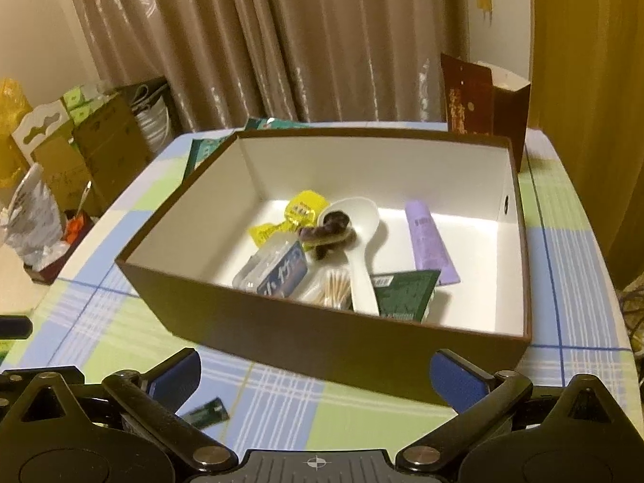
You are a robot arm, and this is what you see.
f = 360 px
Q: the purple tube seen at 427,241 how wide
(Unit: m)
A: Around 0.036 meters.
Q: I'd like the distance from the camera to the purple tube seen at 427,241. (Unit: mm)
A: Around 373 millimeters.
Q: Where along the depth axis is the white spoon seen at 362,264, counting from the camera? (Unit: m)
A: Around 0.355 meters.
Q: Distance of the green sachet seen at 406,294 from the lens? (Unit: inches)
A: Around 12.5 inches.
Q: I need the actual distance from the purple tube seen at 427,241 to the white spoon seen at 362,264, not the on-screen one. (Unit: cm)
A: Around 8.0 centimeters.
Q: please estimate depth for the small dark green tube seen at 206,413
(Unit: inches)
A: Around 11.5 inches.
